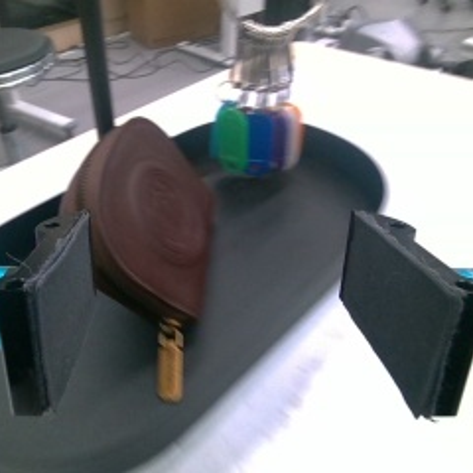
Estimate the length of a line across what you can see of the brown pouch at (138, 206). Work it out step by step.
Physical span ≈ 9.9 cm
Edge pixels: (104, 138), (194, 319)
Apparent span = √((194 - 104)² + (319 - 138)²) = 202 px
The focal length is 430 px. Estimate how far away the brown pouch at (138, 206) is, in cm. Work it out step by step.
Depth = focal length × physical span / apparent span = 430 × 9.9 / 202 = 21.1 cm
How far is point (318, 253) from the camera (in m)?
0.261
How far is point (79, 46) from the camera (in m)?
2.505
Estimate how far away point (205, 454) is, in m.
0.178
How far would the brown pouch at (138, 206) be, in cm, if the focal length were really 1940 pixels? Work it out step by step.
Depth = focal length × physical span / apparent span = 1940 × 9.9 / 202 = 95.1 cm
